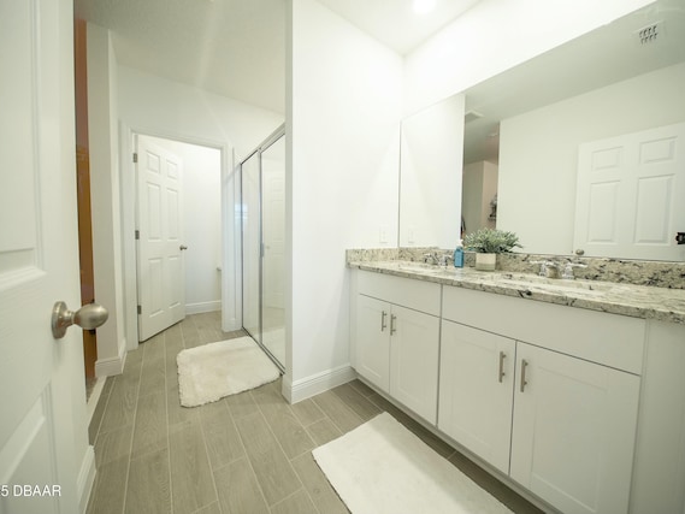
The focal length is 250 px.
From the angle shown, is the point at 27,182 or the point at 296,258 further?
the point at 296,258

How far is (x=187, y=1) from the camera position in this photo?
5.57ft

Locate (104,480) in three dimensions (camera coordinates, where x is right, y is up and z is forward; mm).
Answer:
(-1015, -960, 1120)

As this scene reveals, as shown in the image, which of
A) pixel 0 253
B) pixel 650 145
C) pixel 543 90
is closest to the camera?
pixel 0 253

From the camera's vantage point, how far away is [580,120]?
1.21 m

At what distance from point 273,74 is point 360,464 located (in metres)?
3.01

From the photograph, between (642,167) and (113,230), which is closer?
(642,167)

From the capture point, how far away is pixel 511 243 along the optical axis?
4.72 feet

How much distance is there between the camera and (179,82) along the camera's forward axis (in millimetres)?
2546

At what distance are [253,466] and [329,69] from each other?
226 cm

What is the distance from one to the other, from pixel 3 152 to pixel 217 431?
1.52m

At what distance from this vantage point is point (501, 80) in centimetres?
145

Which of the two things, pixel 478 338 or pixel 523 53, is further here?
pixel 523 53

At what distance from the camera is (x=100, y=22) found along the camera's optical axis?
1866 millimetres

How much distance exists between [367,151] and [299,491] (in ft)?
6.42

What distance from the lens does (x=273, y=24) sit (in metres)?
1.86

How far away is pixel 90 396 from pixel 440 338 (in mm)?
2169

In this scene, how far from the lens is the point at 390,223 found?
6.52 feet

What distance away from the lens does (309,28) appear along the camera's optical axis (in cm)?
157

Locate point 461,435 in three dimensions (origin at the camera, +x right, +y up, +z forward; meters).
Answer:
(0.54, -0.81, 1.13)

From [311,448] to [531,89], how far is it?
7.40 ft

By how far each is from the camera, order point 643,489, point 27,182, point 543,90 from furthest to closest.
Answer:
point 543,90, point 643,489, point 27,182

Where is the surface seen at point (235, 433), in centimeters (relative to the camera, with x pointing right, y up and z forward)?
(-57, -95, 137)
